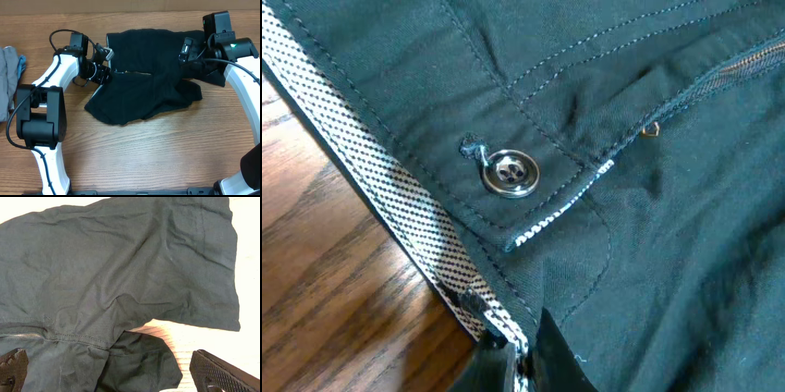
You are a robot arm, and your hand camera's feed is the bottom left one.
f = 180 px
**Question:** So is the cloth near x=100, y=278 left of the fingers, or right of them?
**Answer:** left

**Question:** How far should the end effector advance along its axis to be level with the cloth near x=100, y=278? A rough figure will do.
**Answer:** 21 cm

